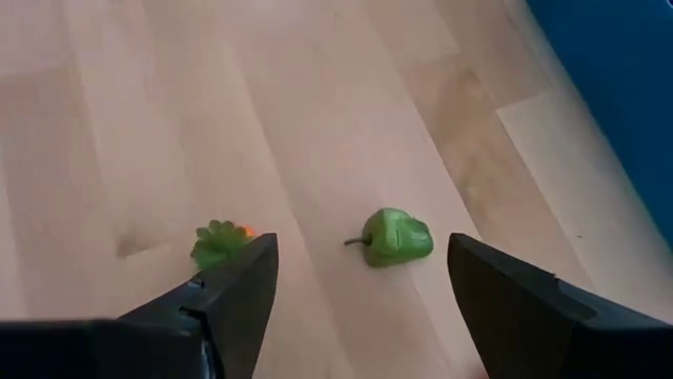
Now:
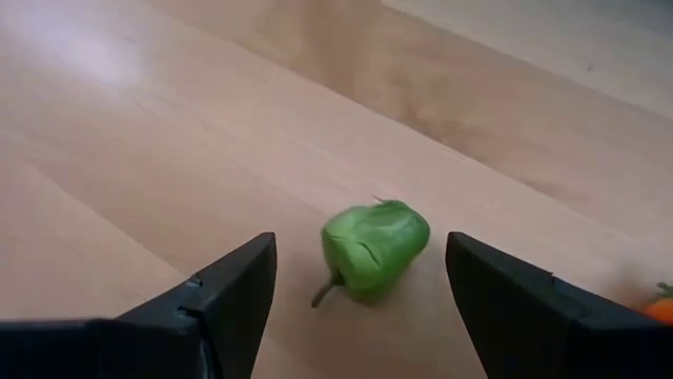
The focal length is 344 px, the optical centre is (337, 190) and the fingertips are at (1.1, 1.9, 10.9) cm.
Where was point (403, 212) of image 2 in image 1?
[425, 232]
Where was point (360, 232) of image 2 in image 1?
[399, 224]
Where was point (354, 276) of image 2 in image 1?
[382, 242]
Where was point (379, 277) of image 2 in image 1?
[394, 252]
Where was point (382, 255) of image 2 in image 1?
[402, 243]
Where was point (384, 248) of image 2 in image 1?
[405, 241]
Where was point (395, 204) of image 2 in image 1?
[424, 226]
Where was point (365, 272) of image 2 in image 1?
[389, 245]
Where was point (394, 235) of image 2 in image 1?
[414, 239]
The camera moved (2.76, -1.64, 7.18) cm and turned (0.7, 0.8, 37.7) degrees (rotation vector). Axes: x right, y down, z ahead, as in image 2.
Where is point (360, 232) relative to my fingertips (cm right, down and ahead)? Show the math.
In image 1: (399, 224)
Lens distortion: small
Corrected for the turn = (399, 224) rotated by (-0.7, -0.8, -37.7) degrees = (404, 184)
Disparity in y = 184 - 232 = -48 px
Pixels from centre = 184 - 190 = -6 px
Depth = (focal length · move down - pixels from centre · move ahead) / disparity = (344 · (-1.64) - (-6) · 7.18) / (-48) = (-564.16 - (-43.08)) / (-48) = -521.08 / (-48) = 10.9 cm
Right of the camera = (x - centre x) · depth / focal length = (360 - 337) · 10.9 / 344 = 0.7 cm
Down from the camera = (y - centre y) · depth / focal length = (232 - 190) · 10.9 / 344 = 1.3 cm
Offset = (right, down, depth) - fingertips = (0.7, 1.3, 10.9) - (1.1, 1.9, 10.9) = (-0.4, -0.6, 0.0) cm
Between the fingers? yes
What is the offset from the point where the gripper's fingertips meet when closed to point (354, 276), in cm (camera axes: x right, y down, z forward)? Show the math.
In image 1: (382, 242)
Lens distortion: small
Corrected for the turn = (382, 242) rotated by (-0.7, -0.8, -37.7) degrees = (401, 209)
Disparity in y = 209 - 276 = -67 px
Pixels from centre = 209 - 190 = 19 px
Depth = (focal length · move down - pixels from centre · move ahead) / disparity = (344 · (-1.64) - 19 · 7.18) / (-67) = (-564.16 - 136.42) / (-67) = -700.58 / (-67) = 10.5 cm
Right of the camera = (x - centre x) · depth / focal length = (354 - 337) · 10.5 / 344 = 0.5 cm
Down from the camera = (y - centre y) · depth / focal length = (276 - 190) · 10.5 / 344 = 2.6 cm
Offset = (right, down, depth) - fingertips = (0.5, 2.6, 10.5) - (1.1, 1.9, 10.9) = (-0.6, 0.7, -0.4) cm
Between the fingers? yes
